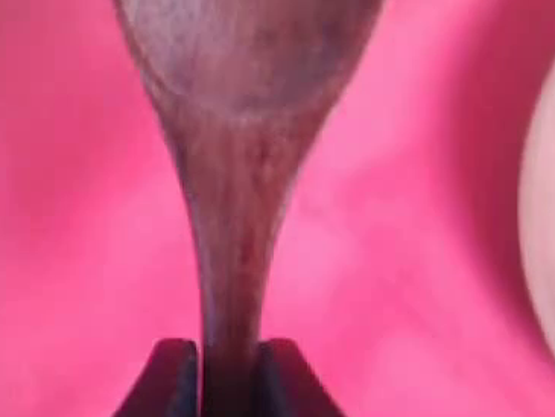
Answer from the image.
Operator: Estimate depth: the surface at (123, 341).
Robot: 22.0 cm.
Operator: What's the as-the-crow-flies distance from the surface at (428, 219) to the surface at (227, 14)?
Robot: 12.1 cm.
Operator: What's the z-distance of the surface at (534, 323) from the camera?
Robot: 20.3 cm.
Operator: Tell me: the surface at (428, 219) or the surface at (183, 152), which is nearer the camera?
Robot: The surface at (183, 152).
Operator: Estimate the camera's range to the surface at (76, 152).
Robot: 22.1 cm.
Operator: How far into the scene is the surface at (227, 14), counting from the camera?
Robot: 9.7 cm.
